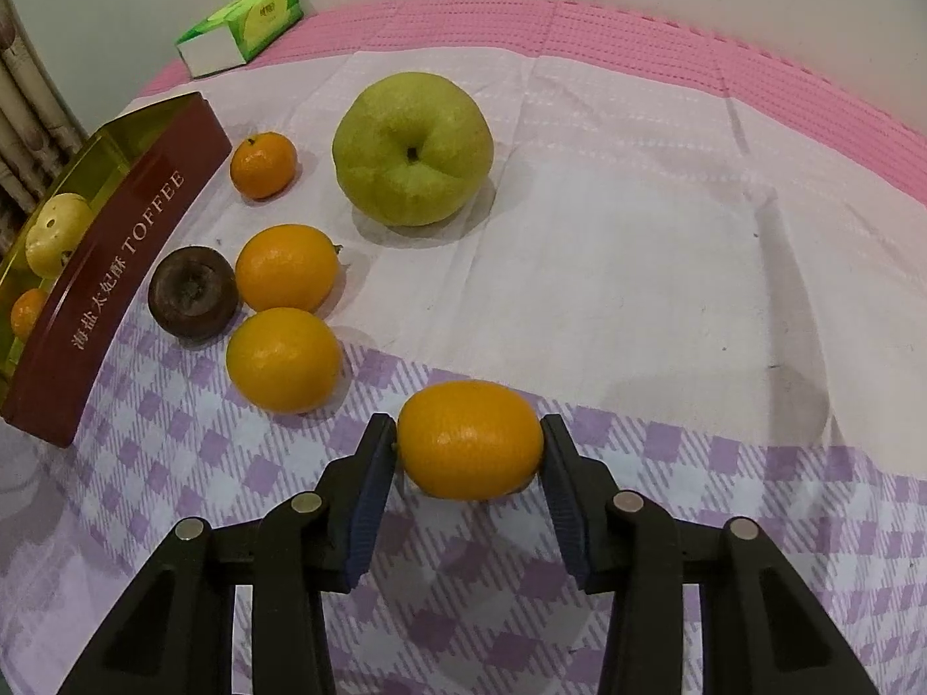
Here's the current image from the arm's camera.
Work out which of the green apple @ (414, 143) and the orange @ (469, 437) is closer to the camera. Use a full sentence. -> Comparing the green apple @ (414, 143) and the orange @ (469, 437), the smaller distance from the camera belongs to the orange.
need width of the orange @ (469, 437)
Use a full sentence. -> The width across the orange @ (469, 437) works out to 3.9 centimeters.
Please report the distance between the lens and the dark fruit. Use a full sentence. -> The dark fruit has a depth from the camera of 14.3 centimeters.
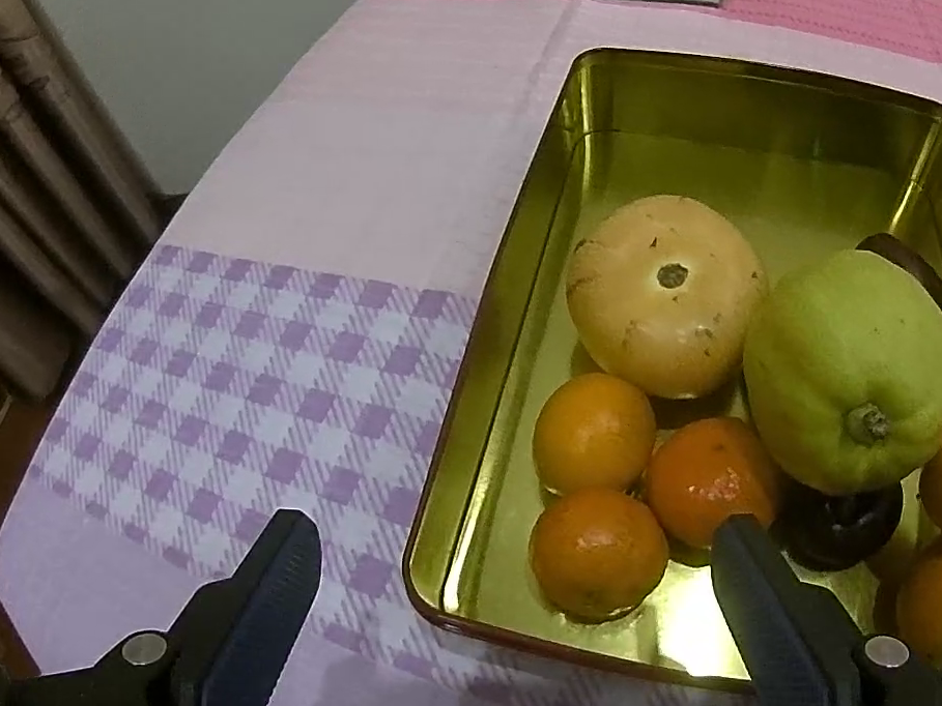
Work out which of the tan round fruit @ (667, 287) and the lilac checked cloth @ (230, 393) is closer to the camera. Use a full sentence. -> Comparing the tan round fruit @ (667, 287) and the lilac checked cloth @ (230, 393), the smaller distance from the camera belongs to the tan round fruit.
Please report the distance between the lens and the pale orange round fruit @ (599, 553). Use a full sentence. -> The pale orange round fruit @ (599, 553) has a depth from the camera of 16.1 centimeters.
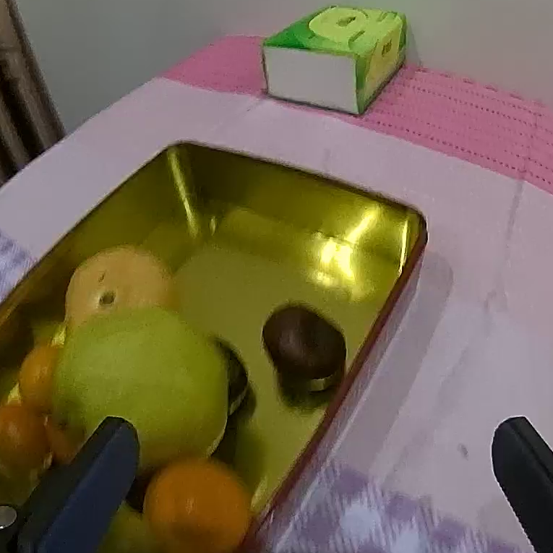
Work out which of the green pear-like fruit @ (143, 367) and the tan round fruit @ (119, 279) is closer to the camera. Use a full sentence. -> Comparing the green pear-like fruit @ (143, 367) and the tan round fruit @ (119, 279), the smaller distance from the camera belongs to the green pear-like fruit.
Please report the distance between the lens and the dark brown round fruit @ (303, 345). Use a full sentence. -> The dark brown round fruit @ (303, 345) has a depth from the camera of 19.9 centimeters.
